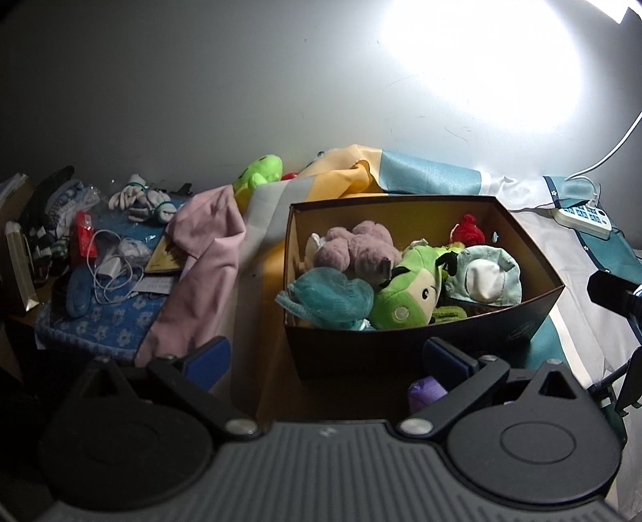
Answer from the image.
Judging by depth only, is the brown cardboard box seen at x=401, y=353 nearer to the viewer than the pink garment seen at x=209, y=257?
Yes.
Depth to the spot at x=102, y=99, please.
52.4 cm.
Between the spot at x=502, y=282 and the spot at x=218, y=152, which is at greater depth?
The spot at x=218, y=152.
